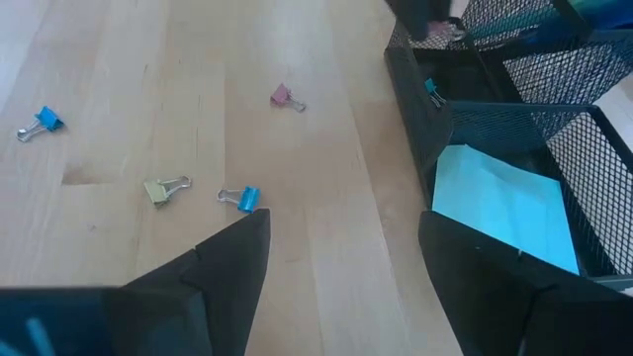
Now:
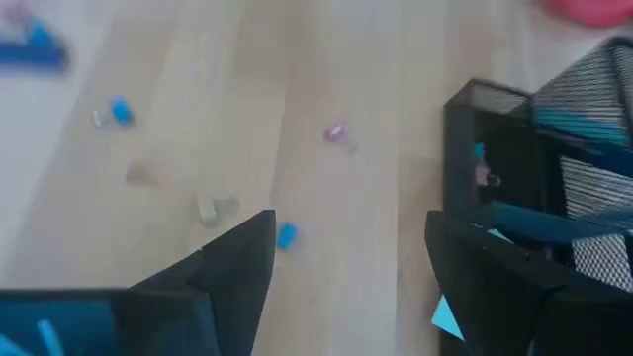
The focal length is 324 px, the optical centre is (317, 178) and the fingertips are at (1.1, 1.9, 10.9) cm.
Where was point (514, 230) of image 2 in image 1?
[485, 142]
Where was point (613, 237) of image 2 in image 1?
[580, 118]
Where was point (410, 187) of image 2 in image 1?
[371, 129]
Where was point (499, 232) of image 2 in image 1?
[471, 147]
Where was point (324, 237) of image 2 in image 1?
[289, 193]
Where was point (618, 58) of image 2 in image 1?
out of view
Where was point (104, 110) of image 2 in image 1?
[29, 124]
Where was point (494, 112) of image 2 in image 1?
[432, 48]
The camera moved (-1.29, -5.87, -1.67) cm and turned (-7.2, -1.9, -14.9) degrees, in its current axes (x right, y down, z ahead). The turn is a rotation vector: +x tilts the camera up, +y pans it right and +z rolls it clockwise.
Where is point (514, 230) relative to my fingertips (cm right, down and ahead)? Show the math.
Match in image 1: (485, 142)
Lens distortion: small
Corrected for the turn = (485, 142) rotated by (7.2, 1.9, 14.9) degrees = (510, 147)
Disparity in y = 147 − 230 = -83 px
Pixels from centre = 147 − 178 = -31 px
Depth = (focal length × move down − pixels from centre × move ahead) / disparity = (324 × (-5.87) − (-31) × (-1.67)) / (-83) = (-1901.88 − 51.77) / (-83) = -1953.65 / (-83) = 23.5 cm
Right of the camera ≈ 14.5 cm
Down from the camera ≈ 3.8 cm
From the fingertips = (right, down, depth) − fingertips = (14.5, 3.8, 23.5) − (1.1, 1.9, 10.9) = (13.4, 1.9, 12.6) cm
Would the fingertips close on that exact spot? no
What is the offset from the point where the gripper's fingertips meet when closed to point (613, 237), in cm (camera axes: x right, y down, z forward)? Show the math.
Match in image 1: (580, 118)
Lens distortion: small
Corrected for the turn = (580, 118) rotated by (7.2, 1.9, 14.9) degrees = (616, 148)
Disparity in y = 148 − 237 = -89 px
Pixels from centre = 148 − 178 = -30 px
Depth = (focal length × move down − pixels from centre × move ahead) / disparity = (324 × (-5.87) − (-30) × (-1.67)) / (-89) = (-1901.88 − 50.1) / (-89) = -1951.98 / (-89) = 21.9 cm
Right of the camera ≈ 20.3 cm
Down from the camera ≈ 4.0 cm
From the fingertips = (right, down, depth) − fingertips = (20.3, 4.0, 21.9) − (1.1, 1.9, 10.9) = (19.2, 2.1, 11.0) cm
Would the fingertips close on that exact spot? no
